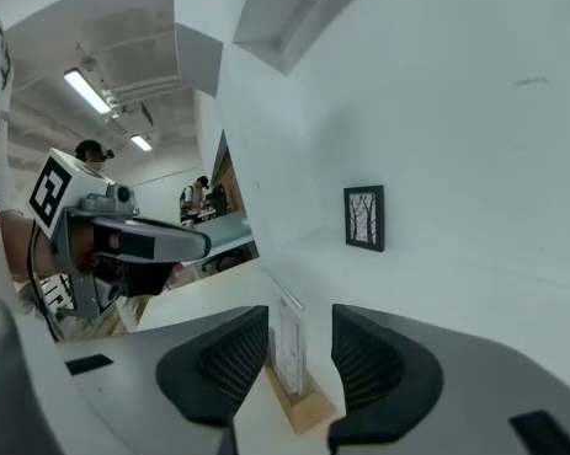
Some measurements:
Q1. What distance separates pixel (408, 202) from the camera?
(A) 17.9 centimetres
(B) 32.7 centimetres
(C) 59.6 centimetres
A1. (B) 32.7 centimetres

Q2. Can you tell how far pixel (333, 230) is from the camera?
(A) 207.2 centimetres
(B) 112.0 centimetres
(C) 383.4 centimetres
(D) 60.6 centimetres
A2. (D) 60.6 centimetres

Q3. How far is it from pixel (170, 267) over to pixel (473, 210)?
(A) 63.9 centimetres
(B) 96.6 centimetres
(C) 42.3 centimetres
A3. (C) 42.3 centimetres

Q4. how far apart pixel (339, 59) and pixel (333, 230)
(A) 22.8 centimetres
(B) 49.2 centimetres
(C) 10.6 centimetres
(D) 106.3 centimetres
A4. (B) 49.2 centimetres

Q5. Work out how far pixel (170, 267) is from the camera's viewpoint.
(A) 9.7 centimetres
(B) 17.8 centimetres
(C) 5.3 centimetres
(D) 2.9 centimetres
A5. (B) 17.8 centimetres

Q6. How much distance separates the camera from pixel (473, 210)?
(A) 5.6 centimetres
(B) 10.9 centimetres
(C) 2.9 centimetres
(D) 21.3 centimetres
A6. (D) 21.3 centimetres

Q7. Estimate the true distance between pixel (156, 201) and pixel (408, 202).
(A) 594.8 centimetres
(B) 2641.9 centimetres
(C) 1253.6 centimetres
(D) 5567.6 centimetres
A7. (A) 594.8 centimetres

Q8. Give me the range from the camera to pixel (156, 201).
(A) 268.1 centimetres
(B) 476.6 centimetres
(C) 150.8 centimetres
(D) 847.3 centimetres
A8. (B) 476.6 centimetres

